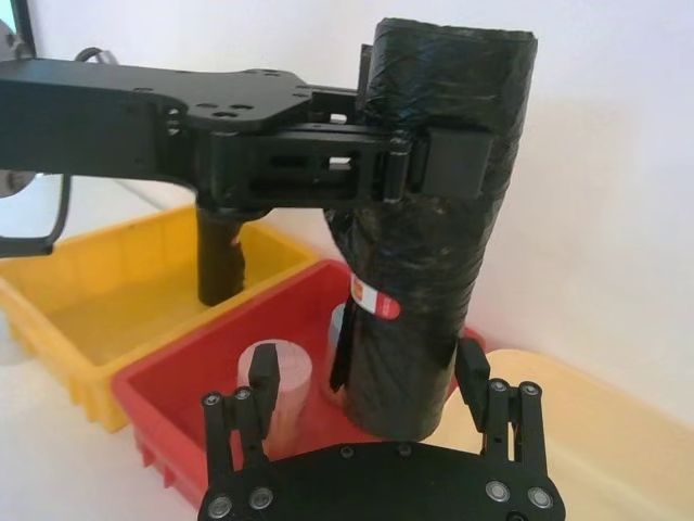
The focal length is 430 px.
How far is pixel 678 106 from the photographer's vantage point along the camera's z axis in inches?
10.28

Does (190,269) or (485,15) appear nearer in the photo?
(485,15)

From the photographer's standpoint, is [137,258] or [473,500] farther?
[137,258]

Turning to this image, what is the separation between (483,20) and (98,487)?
419mm

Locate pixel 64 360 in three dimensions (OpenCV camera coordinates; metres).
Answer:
(-0.186, 0.066, 0.278)

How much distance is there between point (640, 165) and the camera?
0.28m

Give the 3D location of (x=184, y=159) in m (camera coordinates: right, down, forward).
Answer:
(-0.045, -0.028, 0.119)

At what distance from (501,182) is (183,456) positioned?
8.69 inches

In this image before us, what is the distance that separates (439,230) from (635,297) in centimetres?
25.7

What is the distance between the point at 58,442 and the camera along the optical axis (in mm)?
303

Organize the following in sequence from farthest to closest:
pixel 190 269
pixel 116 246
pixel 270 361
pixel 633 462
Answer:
pixel 190 269
pixel 116 246
pixel 633 462
pixel 270 361

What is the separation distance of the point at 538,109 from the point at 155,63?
1.489ft

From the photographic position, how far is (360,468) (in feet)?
0.35

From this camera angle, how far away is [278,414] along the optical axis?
279 mm

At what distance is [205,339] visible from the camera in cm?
32.1

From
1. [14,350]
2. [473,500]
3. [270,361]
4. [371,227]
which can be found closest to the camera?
[473,500]

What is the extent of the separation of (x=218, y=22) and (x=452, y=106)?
424 mm

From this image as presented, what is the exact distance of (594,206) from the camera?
0.999 feet

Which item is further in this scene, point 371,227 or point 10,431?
point 10,431

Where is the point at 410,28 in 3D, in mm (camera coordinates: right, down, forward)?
(16, -59, 109)

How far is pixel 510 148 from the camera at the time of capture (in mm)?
123

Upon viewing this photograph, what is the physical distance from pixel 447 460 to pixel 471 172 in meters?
0.08

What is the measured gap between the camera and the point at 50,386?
33.9 cm
